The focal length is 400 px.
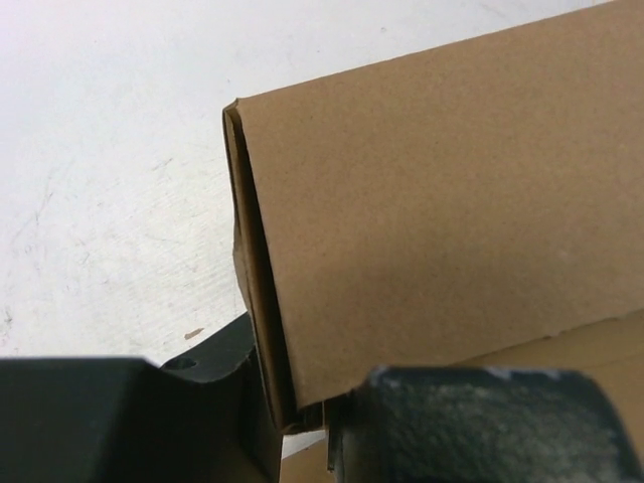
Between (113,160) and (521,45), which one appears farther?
(113,160)

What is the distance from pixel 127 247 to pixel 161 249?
2.4 centimetres

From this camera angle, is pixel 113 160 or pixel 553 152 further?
pixel 113 160

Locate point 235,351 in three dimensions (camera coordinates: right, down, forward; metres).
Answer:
(-0.017, 0.022, 0.082)

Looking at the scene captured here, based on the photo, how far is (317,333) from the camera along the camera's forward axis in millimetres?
63

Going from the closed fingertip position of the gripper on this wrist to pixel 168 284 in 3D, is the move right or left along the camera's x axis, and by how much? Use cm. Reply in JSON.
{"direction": "left", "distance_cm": 9.2}

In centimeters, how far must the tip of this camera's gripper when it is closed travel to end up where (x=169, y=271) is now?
14.1

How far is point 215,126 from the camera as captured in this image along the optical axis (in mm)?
287

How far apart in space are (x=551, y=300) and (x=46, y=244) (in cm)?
30.4

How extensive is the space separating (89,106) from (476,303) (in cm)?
33.2

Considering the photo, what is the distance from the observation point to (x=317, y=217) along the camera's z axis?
0.229ft

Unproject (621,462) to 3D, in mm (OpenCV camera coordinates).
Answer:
(22, 16, 29)

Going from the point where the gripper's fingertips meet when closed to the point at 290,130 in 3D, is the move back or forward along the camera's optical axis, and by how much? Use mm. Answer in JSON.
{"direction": "back", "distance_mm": 72}

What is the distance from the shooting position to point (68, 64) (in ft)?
1.029

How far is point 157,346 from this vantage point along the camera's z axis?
242 millimetres

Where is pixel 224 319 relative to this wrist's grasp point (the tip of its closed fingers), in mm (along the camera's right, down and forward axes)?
(-54, 28, 95)

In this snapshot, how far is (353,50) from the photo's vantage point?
0.298 m

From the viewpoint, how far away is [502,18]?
0.298 meters

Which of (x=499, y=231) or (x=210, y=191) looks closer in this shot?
(x=499, y=231)

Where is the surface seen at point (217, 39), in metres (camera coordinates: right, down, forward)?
(-0.081, -0.163, 0.311)

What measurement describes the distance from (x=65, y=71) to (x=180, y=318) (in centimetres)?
22.7

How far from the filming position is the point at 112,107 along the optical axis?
29.8 cm

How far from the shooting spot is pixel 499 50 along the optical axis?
0.080 m

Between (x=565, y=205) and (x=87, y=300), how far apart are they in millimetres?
272
